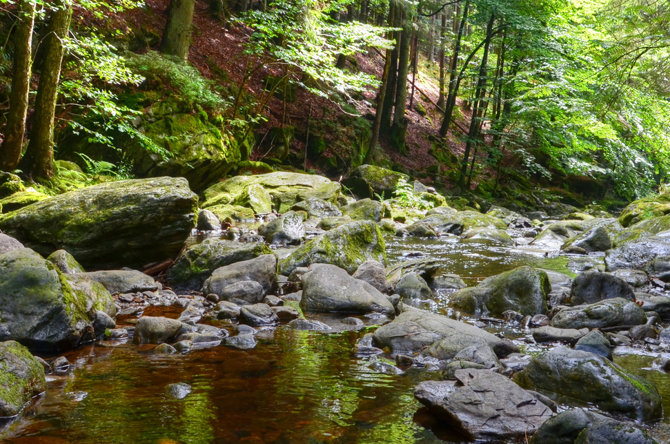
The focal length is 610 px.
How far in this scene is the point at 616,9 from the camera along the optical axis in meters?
16.0

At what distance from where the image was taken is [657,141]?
22.9m

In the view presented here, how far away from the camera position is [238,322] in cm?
678

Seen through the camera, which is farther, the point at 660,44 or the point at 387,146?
the point at 387,146

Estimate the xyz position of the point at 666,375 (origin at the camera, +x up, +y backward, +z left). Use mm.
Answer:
(-1386, -5300, -3004)

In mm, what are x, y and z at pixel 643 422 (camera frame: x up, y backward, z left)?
(-1453, -4242, -2232)

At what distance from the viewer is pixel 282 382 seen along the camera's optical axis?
498 centimetres

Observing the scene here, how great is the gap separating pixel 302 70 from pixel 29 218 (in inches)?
465

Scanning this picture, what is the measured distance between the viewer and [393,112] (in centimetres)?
2636

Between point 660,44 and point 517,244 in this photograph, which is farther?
point 517,244

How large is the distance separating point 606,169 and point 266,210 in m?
18.0

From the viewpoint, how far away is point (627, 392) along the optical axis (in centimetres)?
436

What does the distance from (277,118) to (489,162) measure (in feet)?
31.0

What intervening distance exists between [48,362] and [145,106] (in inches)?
452

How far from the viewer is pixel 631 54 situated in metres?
6.08

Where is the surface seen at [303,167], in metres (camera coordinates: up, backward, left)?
(1.86, -21.18, 1.03)

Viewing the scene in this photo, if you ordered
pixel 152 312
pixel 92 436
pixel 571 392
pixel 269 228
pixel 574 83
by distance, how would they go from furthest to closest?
pixel 574 83, pixel 269 228, pixel 152 312, pixel 571 392, pixel 92 436

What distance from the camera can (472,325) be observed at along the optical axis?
6.87 meters

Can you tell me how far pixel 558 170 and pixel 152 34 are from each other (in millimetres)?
20601

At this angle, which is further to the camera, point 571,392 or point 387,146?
point 387,146

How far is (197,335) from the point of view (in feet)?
19.8

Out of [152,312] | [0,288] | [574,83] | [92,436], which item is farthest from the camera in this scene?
[574,83]

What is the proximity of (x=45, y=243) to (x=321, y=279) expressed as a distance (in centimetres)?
354
